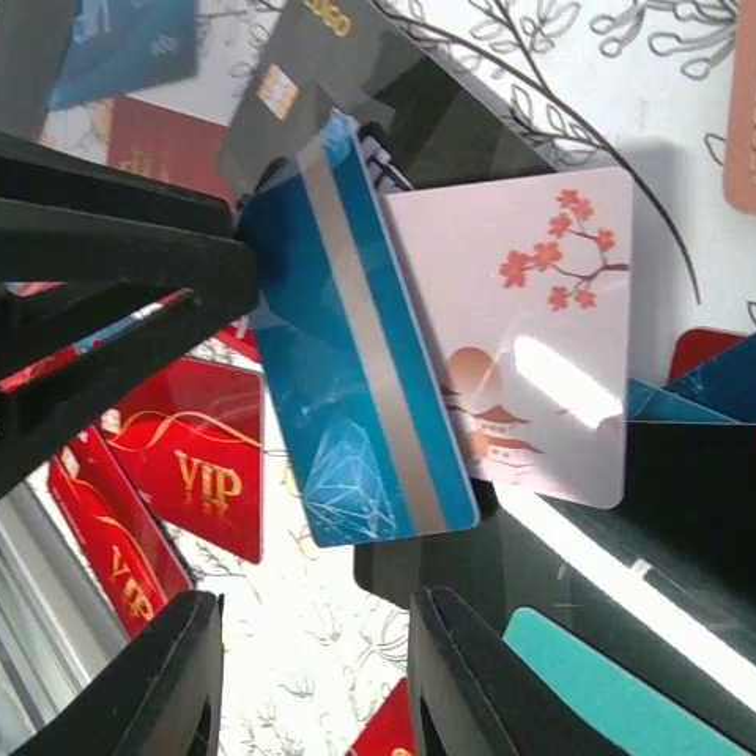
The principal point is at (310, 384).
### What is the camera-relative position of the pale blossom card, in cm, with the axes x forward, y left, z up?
12.0, -3.6, 2.4

